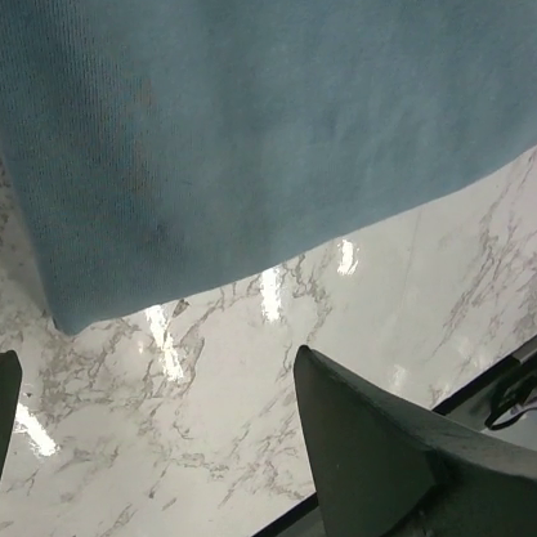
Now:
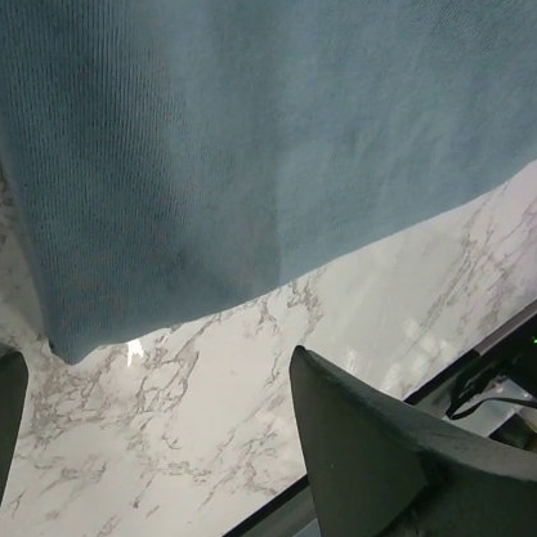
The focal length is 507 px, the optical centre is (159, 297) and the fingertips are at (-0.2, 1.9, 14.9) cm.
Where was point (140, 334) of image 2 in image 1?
[134, 309]
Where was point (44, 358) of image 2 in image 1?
[49, 335]
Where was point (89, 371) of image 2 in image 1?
[94, 351]
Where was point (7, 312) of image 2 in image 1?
[12, 288]
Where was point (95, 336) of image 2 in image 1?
[90, 307]
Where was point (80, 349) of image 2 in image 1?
[77, 320]
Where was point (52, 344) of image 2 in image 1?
[55, 321]
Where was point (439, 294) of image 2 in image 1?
[462, 292]
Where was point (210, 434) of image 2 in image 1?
[224, 427]
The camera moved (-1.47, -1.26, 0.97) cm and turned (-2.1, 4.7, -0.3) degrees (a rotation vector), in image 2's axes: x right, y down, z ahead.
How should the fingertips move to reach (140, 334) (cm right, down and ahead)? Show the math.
Match in image 1: (134, 309)
Lens distortion: small
With the camera's turn undone = (134, 309) rotated by (2.1, -4.7, 0.3) degrees = (92, 290)
Disparity in x = 92 - 140 = -48 px
Pixels from centre = 92 - 159 = -67 px
Depth = (focal length * move right - pixels from centre * move ahead) / disparity = (507 * (-1.47) - (-67) * 0.97) / (-48) = (-745.29 - (-64.99)) / (-48) = -680.3 / (-48) = 14.2 cm
Right of the camera = (x - centre x) * depth / focal length = (140 - 159) * 14.2 / 507 = -0.5 cm
Down from the camera = (y - centre y) * depth / focal length = (334 - 297) * 14.2 / 507 = 1.0 cm
From the fingertips = (right, down, depth) - fingertips = (-0.5, 1.0, 14.2) - (-0.2, 1.9, 14.9) = (-0.3, -0.9, -0.7) cm
Would the fingertips close on that exact spot? maybe
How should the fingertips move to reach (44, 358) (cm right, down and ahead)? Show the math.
Match in image 1: (49, 335)
Lens distortion: small
With the camera's turn undone = (49, 335) rotated by (2.1, -4.7, 0.3) degrees = (5, 316)
Disparity in y = 316 - 358 = -42 px
Pixels from centre = 316 - 297 = 19 px
Depth = (focal length * move down - pixels from centre * move ahead) / disparity = (507 * (-1.26) - 19 * 0.97) / (-42) = (-638.82 - 18.43) / (-42) = -657.25 / (-42) = 15.6 cm
Right of the camera = (x - centre x) * depth / focal length = (44 - 159) * 15.6 / 507 = -3.5 cm
Down from the camera = (y - centre y) * depth / focal length = (358 - 297) * 15.6 / 507 = 1.9 cm
From the fingertips = (right, down, depth) - fingertips = (-3.5, 1.9, 15.6) - (-0.2, 1.9, 14.9) = (-3.3, 0.0, 0.7) cm
Would the fingertips close on that exact spot? maybe
